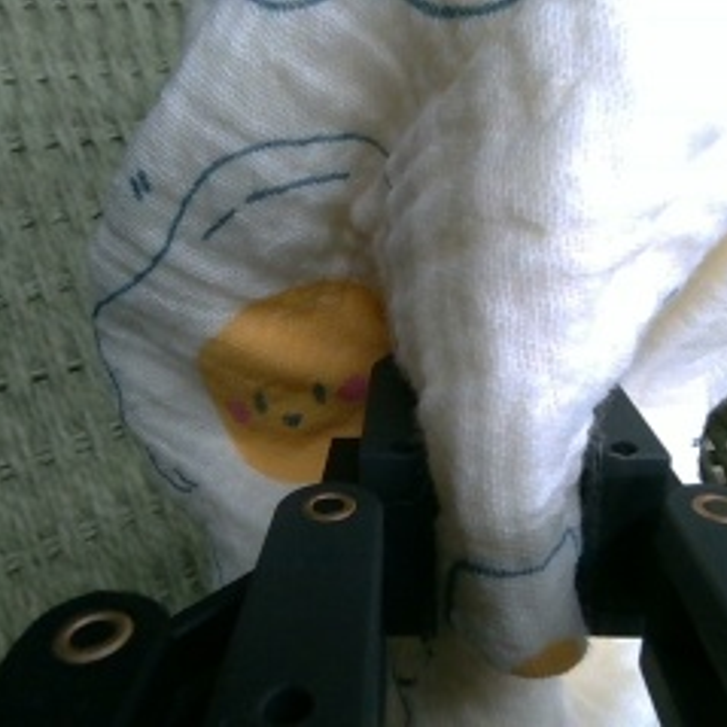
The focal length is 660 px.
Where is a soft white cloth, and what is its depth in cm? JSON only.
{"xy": [527, 190], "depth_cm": 7.0}
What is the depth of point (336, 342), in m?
0.103
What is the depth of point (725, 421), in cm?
19.6
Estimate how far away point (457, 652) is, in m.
0.085
